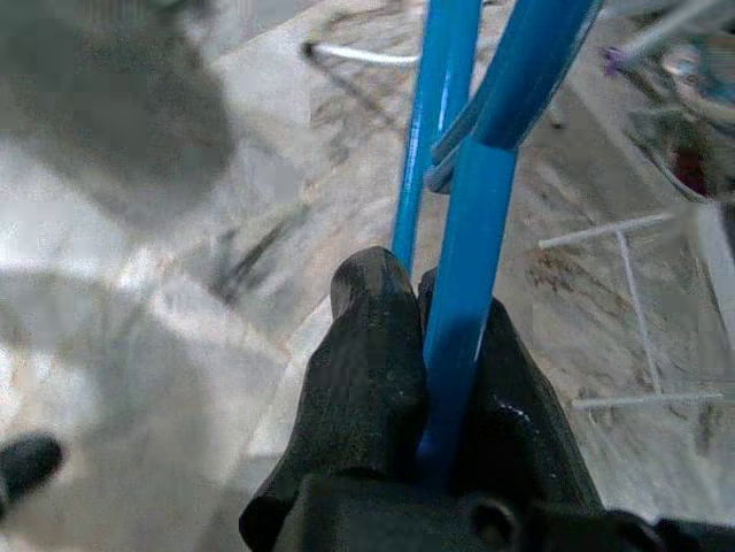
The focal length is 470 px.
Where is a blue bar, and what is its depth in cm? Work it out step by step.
Position in the image: (484, 173)
Edges: (429, 484), (488, 148)
Size in pixels = √((488 - 429)² + (484 - 148)²) = 341 px
True size ≈ 4.5 cm
Depth = focal length × true size / size in pixels = 470 × 4.5 / 341 = 6.2 cm
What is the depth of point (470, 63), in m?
0.13
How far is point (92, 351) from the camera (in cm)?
67.0
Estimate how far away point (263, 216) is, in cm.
83.9
